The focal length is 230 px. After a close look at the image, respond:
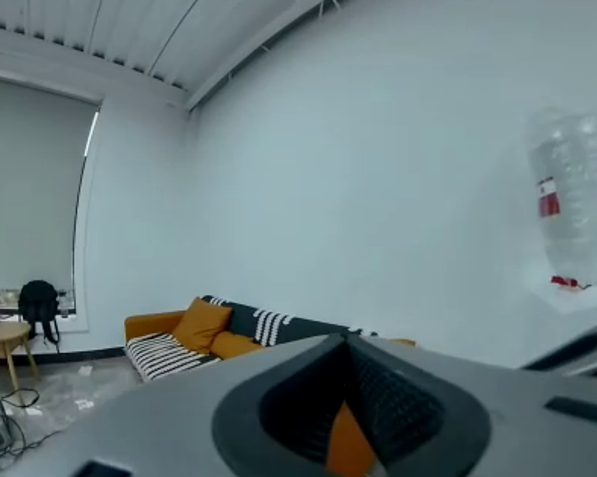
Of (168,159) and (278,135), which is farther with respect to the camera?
(168,159)

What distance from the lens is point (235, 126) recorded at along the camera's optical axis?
194.1 cm

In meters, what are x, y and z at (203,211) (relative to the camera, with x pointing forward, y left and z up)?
(2.207, 0.929, 0.256)

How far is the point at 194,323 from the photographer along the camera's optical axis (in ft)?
5.399

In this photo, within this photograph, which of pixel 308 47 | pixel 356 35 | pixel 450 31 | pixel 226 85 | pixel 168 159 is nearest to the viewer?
pixel 450 31

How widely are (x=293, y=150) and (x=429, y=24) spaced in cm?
107.8

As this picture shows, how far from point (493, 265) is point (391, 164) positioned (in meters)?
0.600

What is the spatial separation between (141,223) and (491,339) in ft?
9.787

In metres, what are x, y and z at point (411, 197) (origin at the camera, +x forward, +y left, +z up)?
(0.865, -0.467, 0.170)

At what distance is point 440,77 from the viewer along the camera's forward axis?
30.01 inches

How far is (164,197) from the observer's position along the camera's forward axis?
8.192ft

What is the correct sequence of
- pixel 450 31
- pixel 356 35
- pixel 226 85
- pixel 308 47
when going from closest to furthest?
pixel 450 31, pixel 356 35, pixel 308 47, pixel 226 85

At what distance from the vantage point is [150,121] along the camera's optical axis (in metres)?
2.356

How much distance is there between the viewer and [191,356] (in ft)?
4.432

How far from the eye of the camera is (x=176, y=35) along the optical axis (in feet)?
5.496

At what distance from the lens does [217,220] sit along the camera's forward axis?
1.990 m

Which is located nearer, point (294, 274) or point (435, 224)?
point (435, 224)

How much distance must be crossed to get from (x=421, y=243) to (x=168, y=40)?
2.842m

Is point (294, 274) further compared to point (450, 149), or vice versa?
point (294, 274)

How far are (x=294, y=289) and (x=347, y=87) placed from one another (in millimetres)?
1205

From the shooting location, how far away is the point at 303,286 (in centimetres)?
125.7

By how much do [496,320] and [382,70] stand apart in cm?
128.5

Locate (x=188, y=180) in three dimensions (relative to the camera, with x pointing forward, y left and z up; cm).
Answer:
(257.5, 129.7, 65.0)
